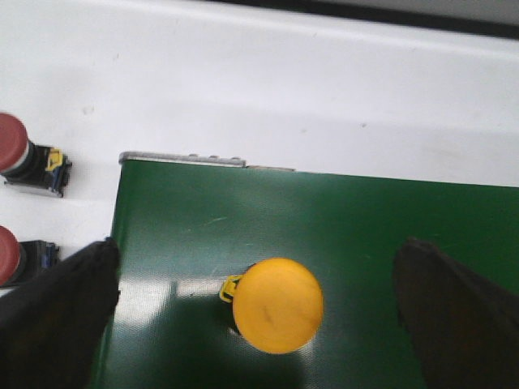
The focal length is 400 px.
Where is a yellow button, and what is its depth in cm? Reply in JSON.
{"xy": [278, 304], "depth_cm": 15.1}
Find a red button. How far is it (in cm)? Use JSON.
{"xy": [13, 133], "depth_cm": 23.8}
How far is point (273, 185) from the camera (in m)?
0.252
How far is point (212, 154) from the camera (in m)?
0.328
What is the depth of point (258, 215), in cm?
24.6
